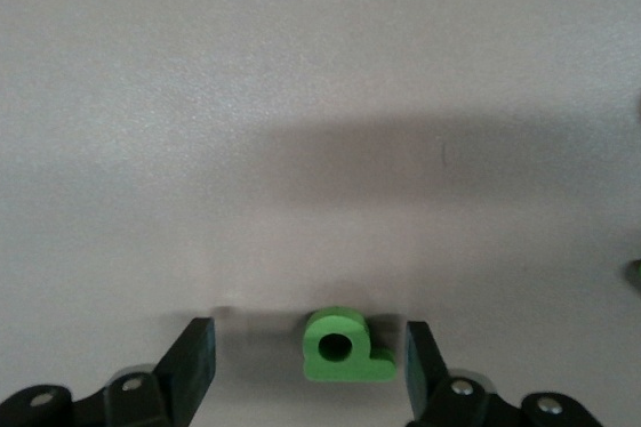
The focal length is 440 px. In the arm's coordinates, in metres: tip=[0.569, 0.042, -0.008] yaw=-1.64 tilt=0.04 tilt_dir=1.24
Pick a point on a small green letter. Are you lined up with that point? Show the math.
Small green letter: at (345, 346)
Spot straight below the gripper: (309, 351)
Error right in the image ≈ 0.014 m
Error up in the image ≈ 0.003 m
Image right, in the arm's axes = (cos(yaw), sin(yaw)) = (cos(-1.64), sin(-1.64)) = (-0.069, -0.998)
Image up, in the arm's axes = (-sin(yaw), cos(yaw)) = (0.998, -0.069)
Move = error right × image right + error up × image up = 0.014 × (-0.069, -0.998) + 0.003 × (0.998, -0.069) = (0.002, -0.014) m
Target = tip + move = (0.569, 0.042) + (0.002, -0.014) = (0.571, 0.028) m
Distance to move = √(0.002² + (-0.014)²) = 0.014 m
Lined up (within 0.02 m)? 0.014 < 0.02, so yes
